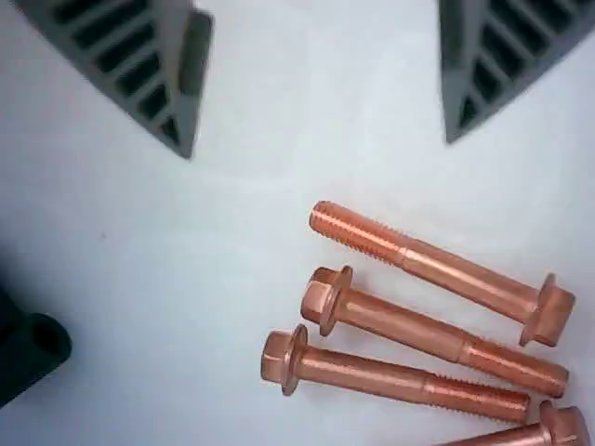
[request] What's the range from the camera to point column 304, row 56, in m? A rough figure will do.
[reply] 0.21 metres.
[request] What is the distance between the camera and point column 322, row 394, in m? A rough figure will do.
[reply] 0.21 metres.
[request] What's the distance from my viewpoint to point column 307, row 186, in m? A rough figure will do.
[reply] 0.21 metres.
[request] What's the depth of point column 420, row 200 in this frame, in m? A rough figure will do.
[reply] 0.22 metres.
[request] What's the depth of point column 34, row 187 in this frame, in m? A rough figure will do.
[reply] 0.20 metres.
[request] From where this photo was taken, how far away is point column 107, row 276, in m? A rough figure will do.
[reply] 0.21 metres.
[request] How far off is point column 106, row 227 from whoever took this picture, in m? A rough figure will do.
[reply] 0.21 metres.
